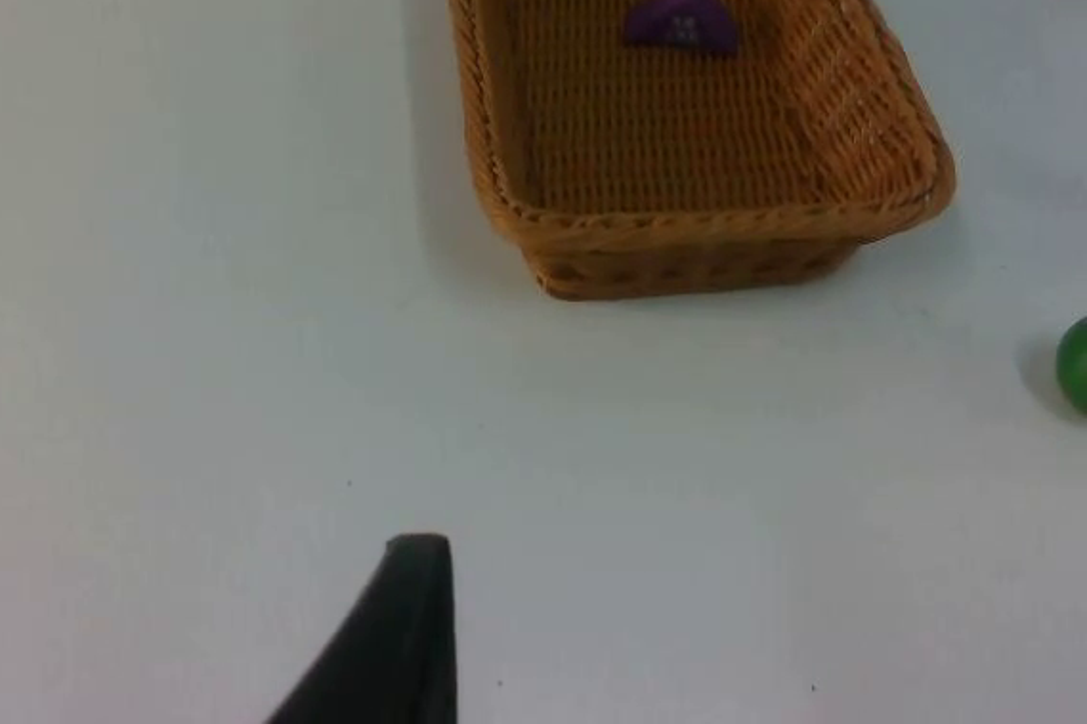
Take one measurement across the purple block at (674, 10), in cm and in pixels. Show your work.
Actual span ≈ 5.1 cm
Opposite edges: (634, 6), (729, 16)
Apparent span = √((729 − 634)² + (16 − 6)²) = 96 px
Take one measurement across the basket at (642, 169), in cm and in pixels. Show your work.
Actual span ≈ 20.5 cm
Opposite edges: (463, 85), (892, 35)
Apparent span = √((892 − 463)² + (85 − 35)²) = 432 px
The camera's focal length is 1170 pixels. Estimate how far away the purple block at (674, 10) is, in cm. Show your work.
Distance = focal length × actual span ÷ apparent span = 1170 × 5.1 ÷ 96 = 62.2 cm
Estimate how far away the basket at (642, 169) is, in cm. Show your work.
Distance = focal length × actual span ÷ apparent span = 1170 × 20.5 ÷ 432 = 55.5 cm
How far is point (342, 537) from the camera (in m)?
0.451
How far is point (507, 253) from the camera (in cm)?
55.1
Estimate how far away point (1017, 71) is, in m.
0.647
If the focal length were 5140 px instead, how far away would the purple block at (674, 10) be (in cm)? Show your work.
Distance = focal length × actual span ÷ apparent span = 5140 × 5.1 ÷ 96 = 273.1 cm
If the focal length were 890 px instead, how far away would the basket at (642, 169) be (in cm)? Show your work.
Distance = focal length × actual span ÷ apparent span = 890 × 20.5 ÷ 432 = 42.2 cm
